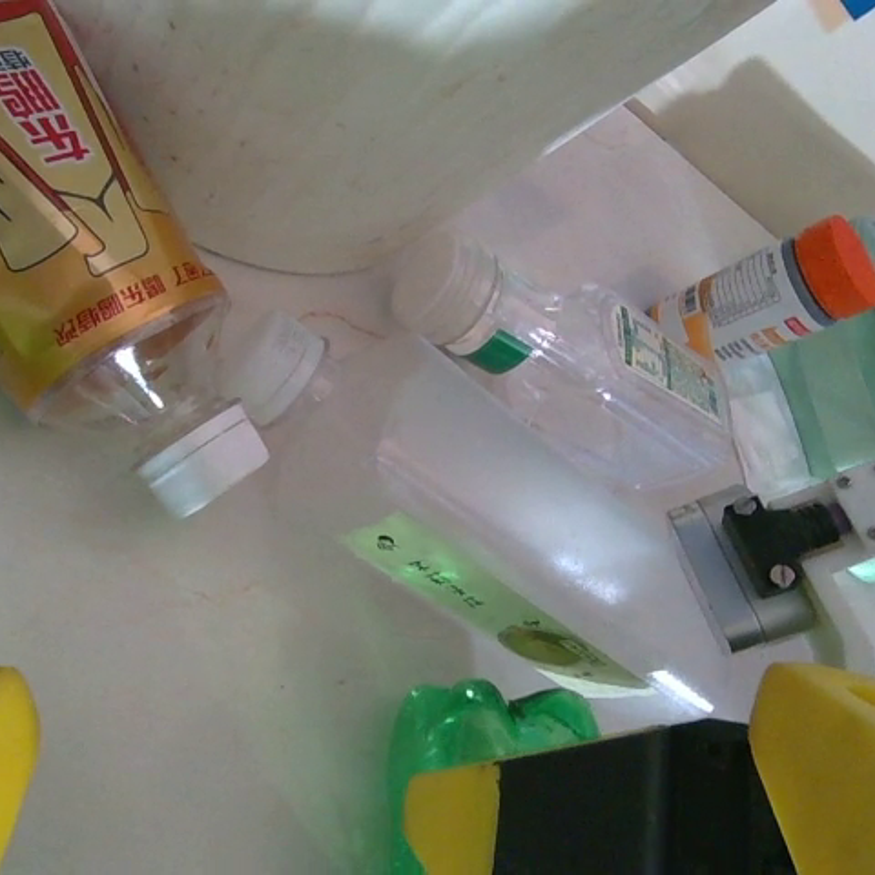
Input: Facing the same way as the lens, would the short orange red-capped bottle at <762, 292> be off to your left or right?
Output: right
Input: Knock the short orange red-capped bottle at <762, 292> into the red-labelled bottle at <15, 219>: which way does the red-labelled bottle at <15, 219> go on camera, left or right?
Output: left
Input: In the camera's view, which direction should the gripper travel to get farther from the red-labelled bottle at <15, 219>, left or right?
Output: right
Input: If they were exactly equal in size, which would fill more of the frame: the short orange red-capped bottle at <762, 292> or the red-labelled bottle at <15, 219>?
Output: the red-labelled bottle
